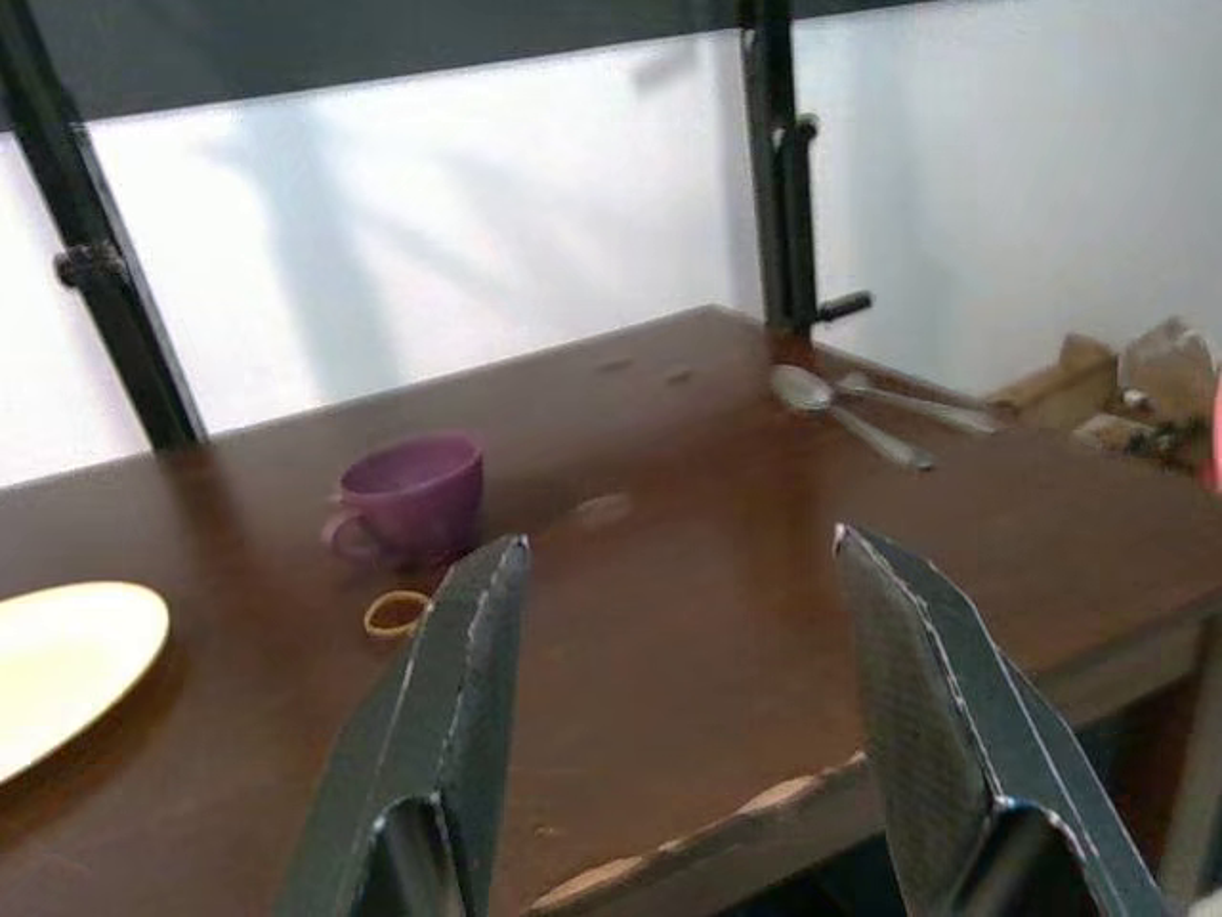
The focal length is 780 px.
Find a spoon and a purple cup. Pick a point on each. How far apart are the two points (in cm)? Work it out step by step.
Spoon: at (795, 383), depth ≈ 64.0 cm
Purple cup: at (409, 497), depth ≈ 43.5 cm
Difference across the image ≈ 27.7 cm
Depth difference = 64.0 − 43.5 = 20.5 cm
Distance = √(difference across the image² + depth difference²) = √(27.7² + 20.5²) = 34.5 cm
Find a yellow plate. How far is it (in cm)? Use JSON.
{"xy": [121, 619], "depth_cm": 43.1}
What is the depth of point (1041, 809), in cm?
6.4
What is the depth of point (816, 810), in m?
0.289
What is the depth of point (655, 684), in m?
0.347
